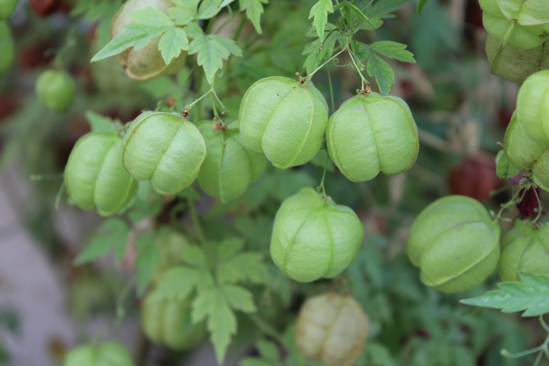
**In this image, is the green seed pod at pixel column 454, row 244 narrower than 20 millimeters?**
no

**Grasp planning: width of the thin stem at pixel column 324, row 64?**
1 millimeter

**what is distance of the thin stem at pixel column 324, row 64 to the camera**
229 millimeters

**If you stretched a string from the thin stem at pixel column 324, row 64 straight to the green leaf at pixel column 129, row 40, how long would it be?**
63 millimeters

